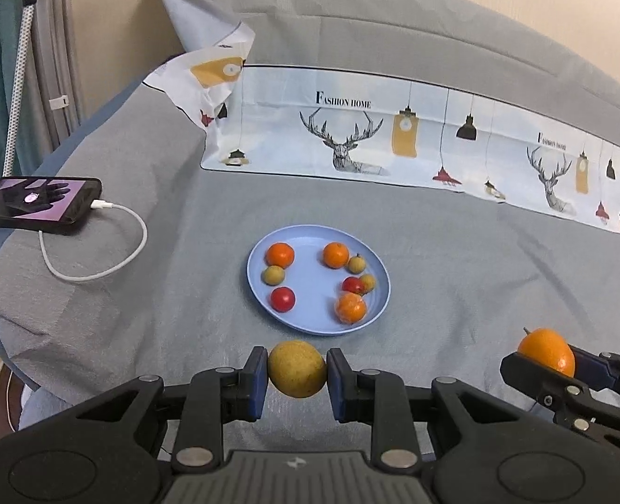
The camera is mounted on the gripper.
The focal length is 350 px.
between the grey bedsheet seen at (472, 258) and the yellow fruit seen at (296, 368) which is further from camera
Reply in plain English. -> The grey bedsheet is further away.
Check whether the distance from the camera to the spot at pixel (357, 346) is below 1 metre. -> Yes
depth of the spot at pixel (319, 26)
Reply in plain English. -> 0.644 metres.
